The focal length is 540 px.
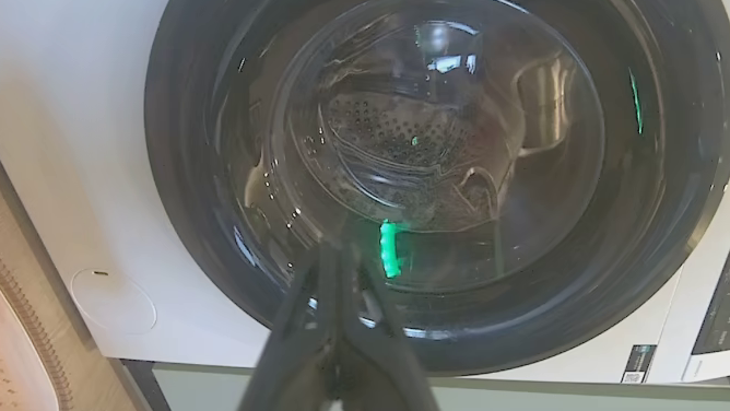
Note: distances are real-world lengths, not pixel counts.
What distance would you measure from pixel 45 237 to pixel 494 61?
53.0 cm

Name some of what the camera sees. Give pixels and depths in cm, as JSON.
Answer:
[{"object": "basket", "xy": [13, 327], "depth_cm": 44.1}]

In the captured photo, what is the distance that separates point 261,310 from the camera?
0.554 m

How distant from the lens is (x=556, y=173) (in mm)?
485

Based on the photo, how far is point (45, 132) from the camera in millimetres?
518

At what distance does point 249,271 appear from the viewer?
1.755ft

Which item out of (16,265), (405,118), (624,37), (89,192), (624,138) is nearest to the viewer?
(624,37)

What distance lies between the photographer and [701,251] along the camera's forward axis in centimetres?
49.4

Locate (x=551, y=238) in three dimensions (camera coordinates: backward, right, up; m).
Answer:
(-0.510, 0.174, -0.031)

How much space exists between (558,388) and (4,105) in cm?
68.0

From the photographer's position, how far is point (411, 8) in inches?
16.26

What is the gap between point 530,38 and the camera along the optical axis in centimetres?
41.8

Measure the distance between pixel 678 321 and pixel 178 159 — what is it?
0.510 m

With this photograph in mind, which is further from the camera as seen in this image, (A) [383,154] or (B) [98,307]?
(B) [98,307]

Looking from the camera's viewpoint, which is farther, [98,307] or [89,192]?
[98,307]

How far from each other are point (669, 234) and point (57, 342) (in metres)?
0.696

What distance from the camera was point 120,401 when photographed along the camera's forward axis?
2.691 feet

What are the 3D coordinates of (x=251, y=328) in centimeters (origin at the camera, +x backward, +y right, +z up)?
(-63.7, -13.4, -14.6)
